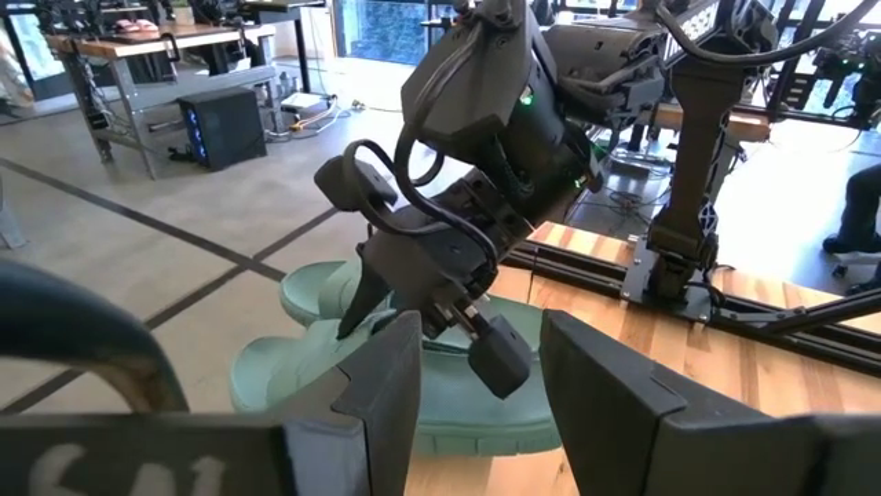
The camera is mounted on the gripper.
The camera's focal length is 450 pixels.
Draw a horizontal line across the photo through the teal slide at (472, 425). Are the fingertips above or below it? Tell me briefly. The fingertips appear above the teal slide at (472, 425) in the photo.
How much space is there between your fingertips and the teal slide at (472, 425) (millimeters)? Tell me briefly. My estimate: 213mm.
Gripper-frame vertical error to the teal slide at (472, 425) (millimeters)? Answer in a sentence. You'd move 156mm down.
